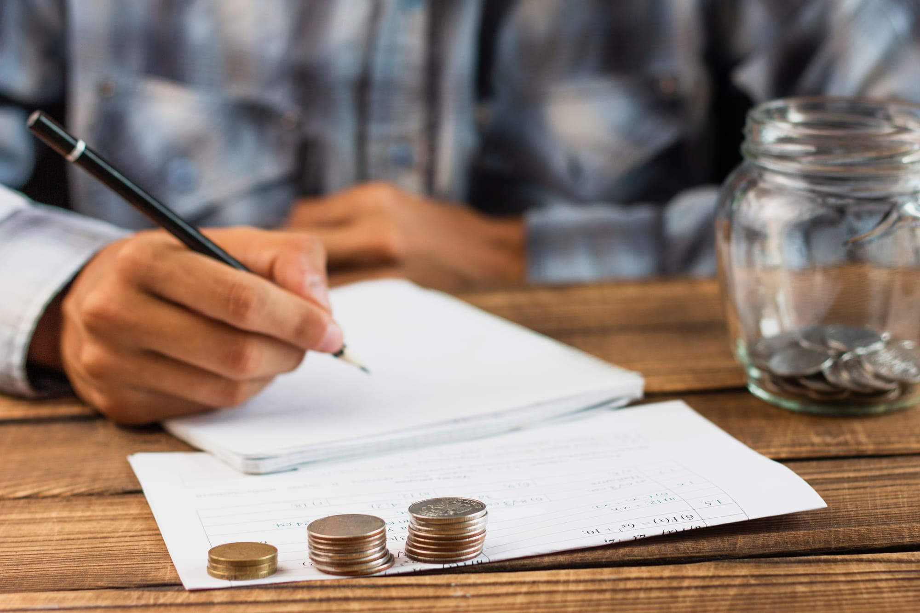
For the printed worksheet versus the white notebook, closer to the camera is the printed worksheet.
